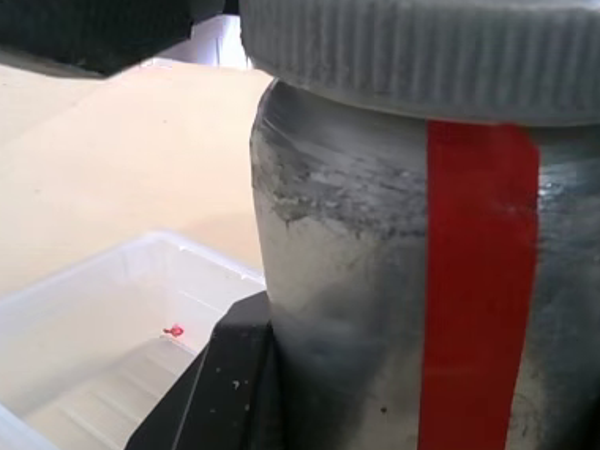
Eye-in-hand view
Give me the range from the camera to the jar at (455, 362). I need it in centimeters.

6 cm

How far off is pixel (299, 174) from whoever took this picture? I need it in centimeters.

6 cm

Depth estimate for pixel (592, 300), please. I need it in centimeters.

6 cm

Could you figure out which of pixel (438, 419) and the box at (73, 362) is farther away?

The box at (73, 362)

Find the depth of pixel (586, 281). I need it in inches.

2 in

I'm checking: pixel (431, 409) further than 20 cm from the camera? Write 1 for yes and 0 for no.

0

